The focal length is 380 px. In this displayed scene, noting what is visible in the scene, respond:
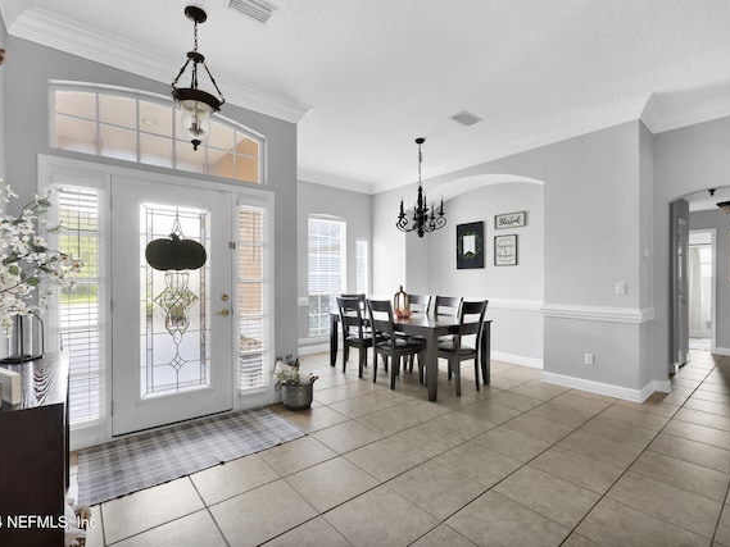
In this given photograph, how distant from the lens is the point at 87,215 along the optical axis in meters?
2.74

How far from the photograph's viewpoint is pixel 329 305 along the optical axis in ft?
21.0

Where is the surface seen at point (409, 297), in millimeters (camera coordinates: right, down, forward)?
(627, 341, 5272)

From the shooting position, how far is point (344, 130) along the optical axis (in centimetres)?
440

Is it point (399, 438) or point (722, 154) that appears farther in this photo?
point (722, 154)

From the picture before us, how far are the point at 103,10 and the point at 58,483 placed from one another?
2744 millimetres

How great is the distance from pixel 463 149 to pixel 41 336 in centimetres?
469

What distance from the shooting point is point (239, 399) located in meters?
3.45

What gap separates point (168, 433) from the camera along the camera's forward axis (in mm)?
2965

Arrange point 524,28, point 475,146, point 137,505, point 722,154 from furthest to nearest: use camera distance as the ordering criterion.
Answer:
1. point 475,146
2. point 722,154
3. point 524,28
4. point 137,505

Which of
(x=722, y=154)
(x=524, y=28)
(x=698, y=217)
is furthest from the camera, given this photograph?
(x=698, y=217)

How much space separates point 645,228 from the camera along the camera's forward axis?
3839mm

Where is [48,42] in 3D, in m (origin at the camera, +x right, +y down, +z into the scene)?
(-2.15, -1.57, 2.56)

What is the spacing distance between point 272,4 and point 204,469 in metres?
3.00

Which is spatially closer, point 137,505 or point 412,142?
point 137,505

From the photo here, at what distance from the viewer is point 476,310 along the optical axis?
408cm

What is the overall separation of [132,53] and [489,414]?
4123 mm

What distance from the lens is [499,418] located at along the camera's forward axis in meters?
3.33

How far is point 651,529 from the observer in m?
1.88

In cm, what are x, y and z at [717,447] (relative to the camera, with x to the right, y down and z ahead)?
(259, 128, 276)

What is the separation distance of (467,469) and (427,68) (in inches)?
119

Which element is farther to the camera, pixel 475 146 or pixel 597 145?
pixel 475 146

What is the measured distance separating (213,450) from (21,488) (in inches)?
67.2
